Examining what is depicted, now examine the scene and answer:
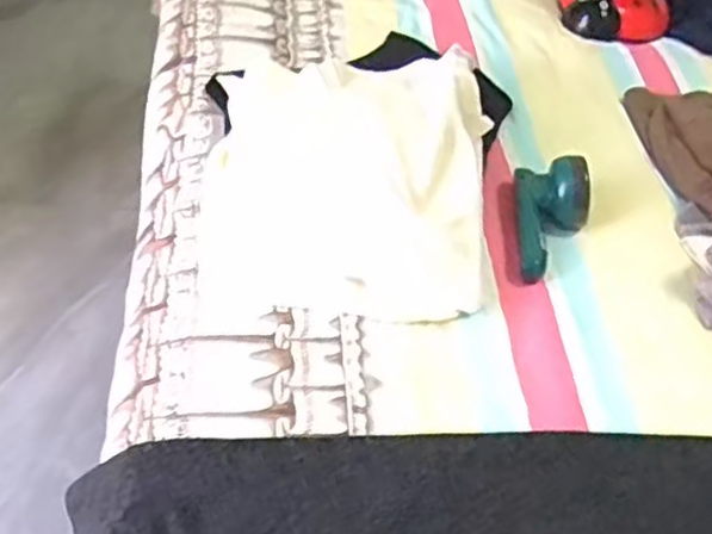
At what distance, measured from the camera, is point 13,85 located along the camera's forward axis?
172.9 centimetres

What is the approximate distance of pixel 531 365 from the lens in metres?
0.698

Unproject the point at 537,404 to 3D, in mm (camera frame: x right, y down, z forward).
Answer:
(155, 118, 670)

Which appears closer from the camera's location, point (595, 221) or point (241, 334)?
point (241, 334)

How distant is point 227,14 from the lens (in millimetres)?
968

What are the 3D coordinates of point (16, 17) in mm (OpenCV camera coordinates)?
(-758, -557, 1729)

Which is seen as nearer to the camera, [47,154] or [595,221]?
[595,221]

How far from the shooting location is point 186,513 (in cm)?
56.3

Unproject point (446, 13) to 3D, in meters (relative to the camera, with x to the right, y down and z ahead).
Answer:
(0.122, -0.340, 1.052)

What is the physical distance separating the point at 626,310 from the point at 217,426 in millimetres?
413

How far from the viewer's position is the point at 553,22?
1.086 m

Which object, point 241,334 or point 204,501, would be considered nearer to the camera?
point 204,501

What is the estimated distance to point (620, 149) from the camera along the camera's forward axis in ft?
2.997

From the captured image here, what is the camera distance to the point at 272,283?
701mm

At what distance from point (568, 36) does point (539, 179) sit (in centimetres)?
35.1

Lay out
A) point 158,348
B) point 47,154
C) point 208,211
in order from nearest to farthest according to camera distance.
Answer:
point 158,348
point 208,211
point 47,154

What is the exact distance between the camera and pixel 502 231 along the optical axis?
2.644ft

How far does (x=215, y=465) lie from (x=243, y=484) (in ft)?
0.086

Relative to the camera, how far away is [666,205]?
866 millimetres

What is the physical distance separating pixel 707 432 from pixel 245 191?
0.469 metres

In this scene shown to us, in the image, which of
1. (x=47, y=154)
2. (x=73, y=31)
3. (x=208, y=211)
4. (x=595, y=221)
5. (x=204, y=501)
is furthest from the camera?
(x=73, y=31)

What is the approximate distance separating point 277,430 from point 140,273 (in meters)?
0.231

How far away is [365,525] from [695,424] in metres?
0.319
